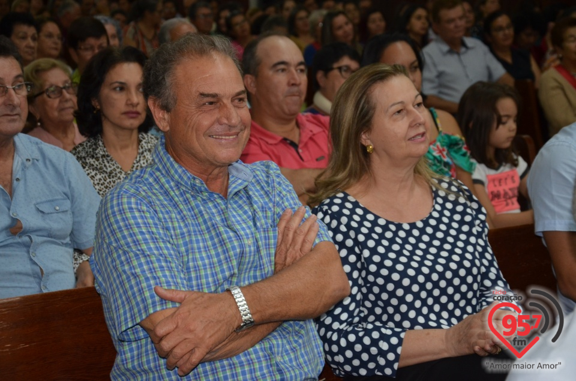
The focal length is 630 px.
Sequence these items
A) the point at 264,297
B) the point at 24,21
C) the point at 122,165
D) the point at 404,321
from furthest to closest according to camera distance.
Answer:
the point at 24,21, the point at 122,165, the point at 404,321, the point at 264,297

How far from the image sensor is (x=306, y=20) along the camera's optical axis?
7277mm

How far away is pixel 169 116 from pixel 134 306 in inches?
21.7

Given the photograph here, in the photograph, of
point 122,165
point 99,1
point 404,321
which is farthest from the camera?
point 99,1

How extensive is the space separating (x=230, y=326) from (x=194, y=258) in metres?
0.22

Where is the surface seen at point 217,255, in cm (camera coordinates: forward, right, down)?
(164, -18, 17)

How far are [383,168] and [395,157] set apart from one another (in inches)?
2.5

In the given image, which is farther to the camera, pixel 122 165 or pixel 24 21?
pixel 24 21

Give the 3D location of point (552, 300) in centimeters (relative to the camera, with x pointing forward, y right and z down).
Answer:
(217, 90, 38)

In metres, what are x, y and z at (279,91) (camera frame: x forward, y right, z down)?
(3.12, -0.04, -0.49)

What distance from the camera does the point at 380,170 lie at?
85.3 inches

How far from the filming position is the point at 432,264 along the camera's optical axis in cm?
196

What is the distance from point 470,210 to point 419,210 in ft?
0.59

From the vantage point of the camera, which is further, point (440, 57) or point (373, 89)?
point (440, 57)

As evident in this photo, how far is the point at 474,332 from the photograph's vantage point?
176cm

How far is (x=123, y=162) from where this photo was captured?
285cm

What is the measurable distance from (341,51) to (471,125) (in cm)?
89

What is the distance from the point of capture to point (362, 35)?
29.6 feet

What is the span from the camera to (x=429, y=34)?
21.9ft

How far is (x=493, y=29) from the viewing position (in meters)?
6.20

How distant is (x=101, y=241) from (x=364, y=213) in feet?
2.74

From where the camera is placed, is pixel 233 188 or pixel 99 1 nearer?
pixel 233 188

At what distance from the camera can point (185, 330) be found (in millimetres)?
1438
